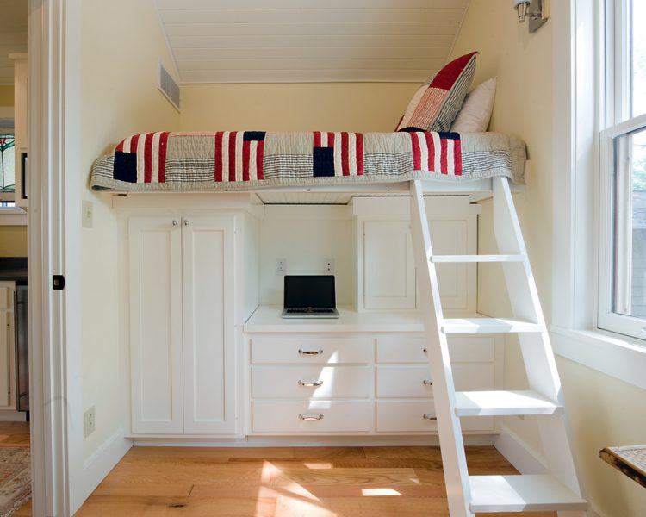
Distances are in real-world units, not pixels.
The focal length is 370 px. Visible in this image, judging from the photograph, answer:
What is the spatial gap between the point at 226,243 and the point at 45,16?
44.2 inches

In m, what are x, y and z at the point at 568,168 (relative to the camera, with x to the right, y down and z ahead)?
(0.93, -0.34, 1.42)

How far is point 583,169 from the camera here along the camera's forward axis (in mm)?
1395

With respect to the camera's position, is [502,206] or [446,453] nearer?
[446,453]

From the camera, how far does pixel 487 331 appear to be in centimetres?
134

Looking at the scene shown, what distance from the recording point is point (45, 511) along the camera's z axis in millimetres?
1446

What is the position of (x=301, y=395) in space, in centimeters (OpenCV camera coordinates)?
(-11, 70, 191)

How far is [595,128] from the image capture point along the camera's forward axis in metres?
1.38

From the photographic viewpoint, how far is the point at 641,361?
1104mm

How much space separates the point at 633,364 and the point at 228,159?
1.64 m

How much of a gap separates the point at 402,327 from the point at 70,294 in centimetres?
149

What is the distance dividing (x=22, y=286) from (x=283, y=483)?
75.4 inches

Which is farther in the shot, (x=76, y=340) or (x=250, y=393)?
(x=250, y=393)

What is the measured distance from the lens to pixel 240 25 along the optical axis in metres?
2.34

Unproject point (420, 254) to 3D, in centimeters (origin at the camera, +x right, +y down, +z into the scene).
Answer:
(40, -2, 151)

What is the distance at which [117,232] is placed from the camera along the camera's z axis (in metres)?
1.87

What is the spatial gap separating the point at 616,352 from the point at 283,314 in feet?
4.93

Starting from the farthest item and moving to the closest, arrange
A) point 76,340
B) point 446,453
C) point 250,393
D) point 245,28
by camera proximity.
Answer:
point 245,28 > point 250,393 > point 76,340 > point 446,453

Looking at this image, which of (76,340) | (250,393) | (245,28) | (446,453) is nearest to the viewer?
(446,453)

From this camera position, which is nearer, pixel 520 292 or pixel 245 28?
pixel 520 292

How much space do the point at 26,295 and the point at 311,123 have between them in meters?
2.14

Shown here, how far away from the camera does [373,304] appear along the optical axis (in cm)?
226

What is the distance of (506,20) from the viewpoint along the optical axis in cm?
185
